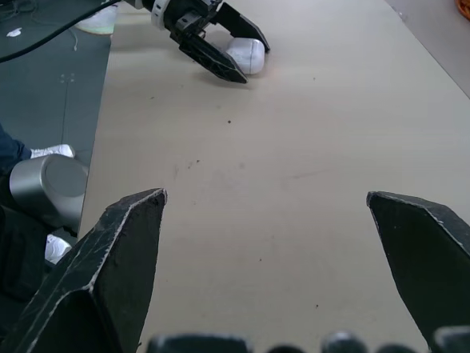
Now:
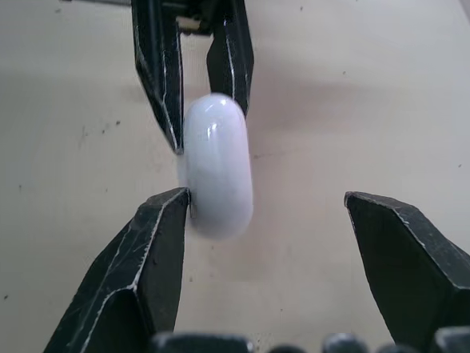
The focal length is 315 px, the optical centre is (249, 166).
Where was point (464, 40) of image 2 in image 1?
[446, 82]
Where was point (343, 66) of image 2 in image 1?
[353, 109]
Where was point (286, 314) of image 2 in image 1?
[335, 270]
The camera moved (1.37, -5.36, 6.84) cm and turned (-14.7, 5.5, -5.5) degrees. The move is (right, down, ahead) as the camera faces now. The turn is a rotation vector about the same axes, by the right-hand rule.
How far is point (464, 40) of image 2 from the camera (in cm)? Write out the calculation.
Match in image 1: (446, 82)
Lens distortion: small
Corrected for the turn = (446, 82) rotated by (14.7, -5.5, 5.5) degrees = (434, 15)
Shift in x = 434 - 464 = -30 px
Pixels from centre = 434 - 249 = 185 px
Depth = (focal length * move right - pixels from centre * move ahead) / shift = (315 * 1.37 - 185 * 6.84) / (-30) = (431.55 - 1265.4) / (-30) = -833.85 / (-30) = 27.8 cm
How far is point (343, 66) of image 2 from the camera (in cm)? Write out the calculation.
Match in image 1: (353, 109)
Lens distortion: small
Corrected for the turn = (353, 109) rotated by (14.7, -5.5, 5.5) degrees = (336, 32)
Shift in y = 32 - 66 = -34 px
Pixels from centre = 32 - 166 = -134 px
Depth = (focal length * move down - pixels from centre * move ahead) / shift = (315 * (-5.36) - (-134) * 6.84) / (-34) = (-1688.4 - (-916.56)) / (-34) = -771.84 / (-34) = 22.7 cm
